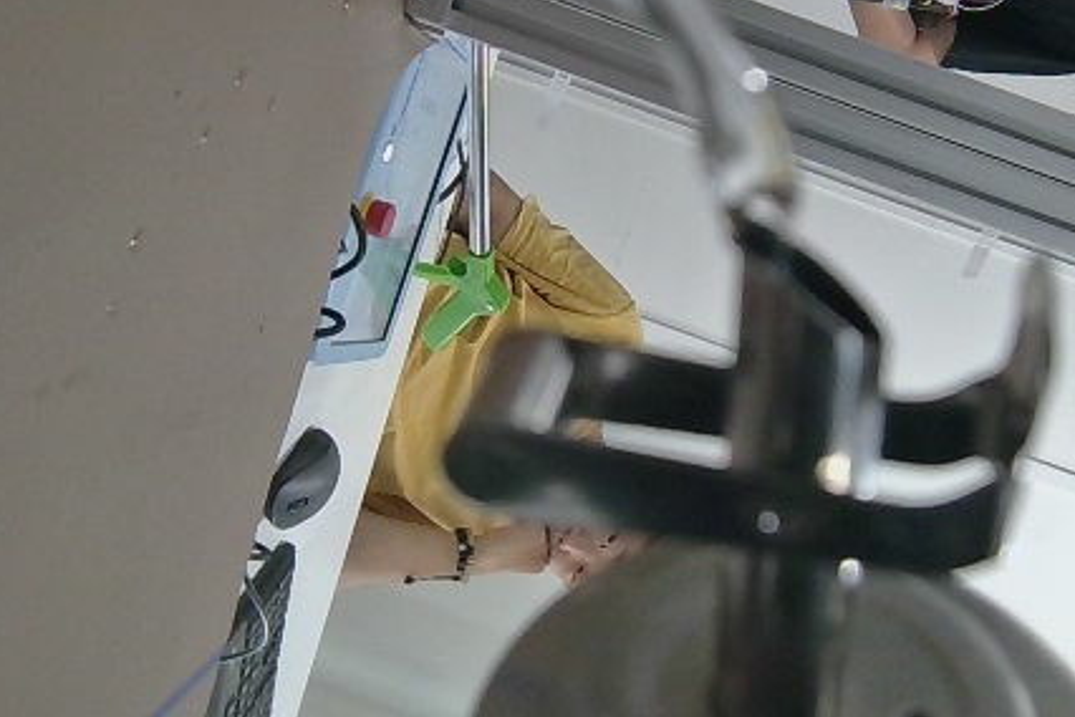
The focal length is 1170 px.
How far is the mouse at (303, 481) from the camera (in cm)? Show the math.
Physical size ≈ 9.3 cm
Edge pixels: (280, 529), (327, 434)
Size in the image = √((327 − 280)² + (529 − 434)²) = 106 px
Distance = focal length × physical size ÷ size in the image = 1170 × 9.3 ÷ 106 = 102.7 cm
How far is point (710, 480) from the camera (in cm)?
14.8
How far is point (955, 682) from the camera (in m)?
0.162
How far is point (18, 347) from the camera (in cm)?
35.0
